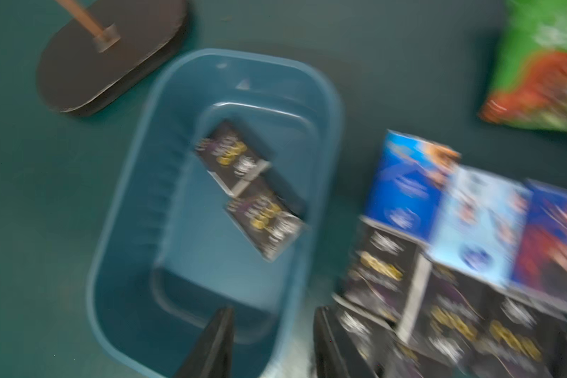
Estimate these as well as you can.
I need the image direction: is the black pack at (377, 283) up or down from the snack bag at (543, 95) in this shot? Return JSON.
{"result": "down"}

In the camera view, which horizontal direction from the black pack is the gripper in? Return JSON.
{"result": "left"}

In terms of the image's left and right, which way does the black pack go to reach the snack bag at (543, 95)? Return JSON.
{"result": "right"}

